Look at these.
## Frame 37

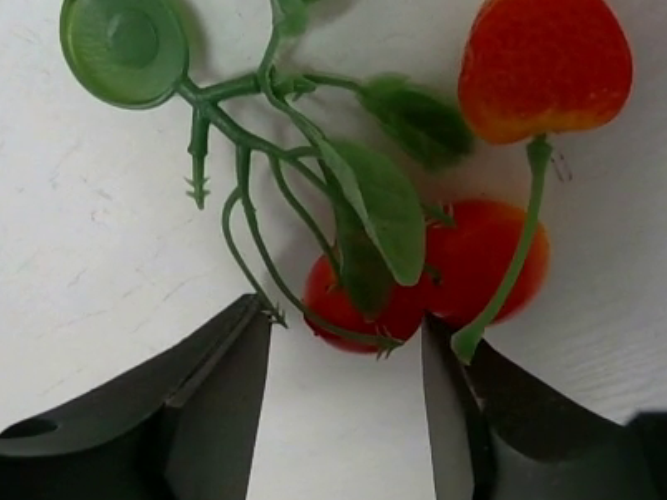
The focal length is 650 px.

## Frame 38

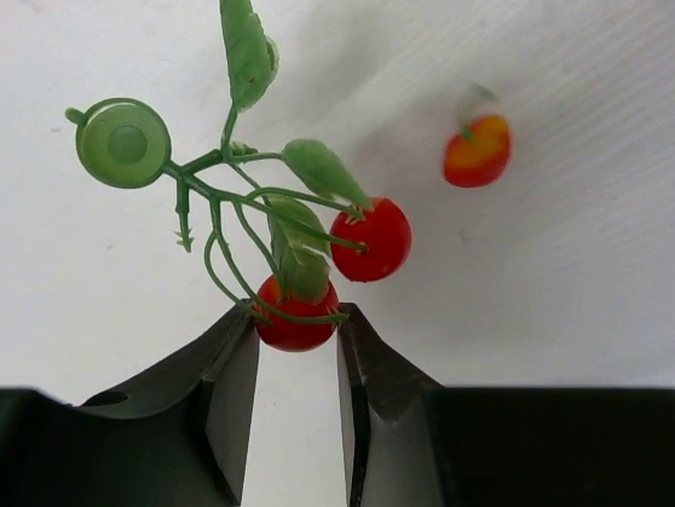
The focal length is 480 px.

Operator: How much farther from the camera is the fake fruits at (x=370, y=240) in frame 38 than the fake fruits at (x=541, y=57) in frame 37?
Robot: 2 in
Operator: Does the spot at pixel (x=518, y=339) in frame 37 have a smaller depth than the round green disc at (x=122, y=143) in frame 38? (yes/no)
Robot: no
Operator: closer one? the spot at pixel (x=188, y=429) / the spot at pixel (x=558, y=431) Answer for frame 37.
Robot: the spot at pixel (x=558, y=431)
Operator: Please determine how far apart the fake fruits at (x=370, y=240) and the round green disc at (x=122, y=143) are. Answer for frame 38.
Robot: 3 in
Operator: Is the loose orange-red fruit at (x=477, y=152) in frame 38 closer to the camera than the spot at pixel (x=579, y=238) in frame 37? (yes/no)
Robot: no
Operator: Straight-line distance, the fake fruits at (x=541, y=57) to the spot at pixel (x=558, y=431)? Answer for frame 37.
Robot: 2 in
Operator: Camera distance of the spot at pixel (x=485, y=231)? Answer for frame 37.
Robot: 5 in
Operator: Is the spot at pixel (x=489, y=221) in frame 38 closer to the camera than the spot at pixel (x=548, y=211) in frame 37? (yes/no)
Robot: no
